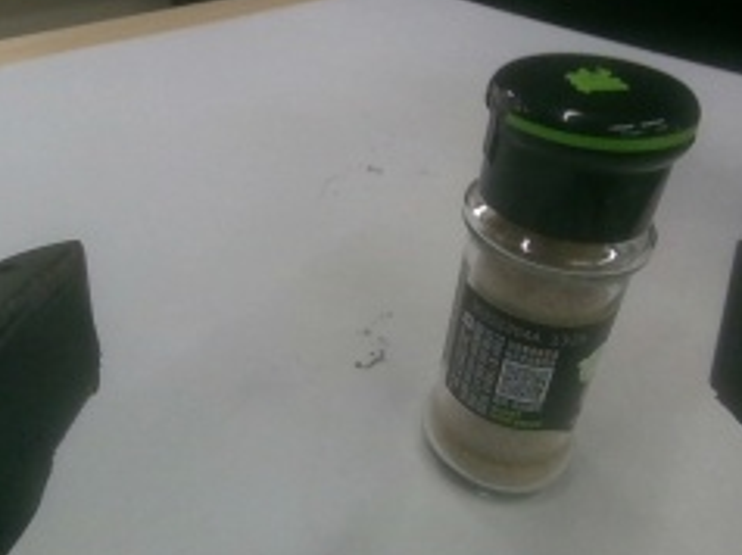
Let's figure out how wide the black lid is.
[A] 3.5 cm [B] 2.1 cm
[A] 3.5 cm
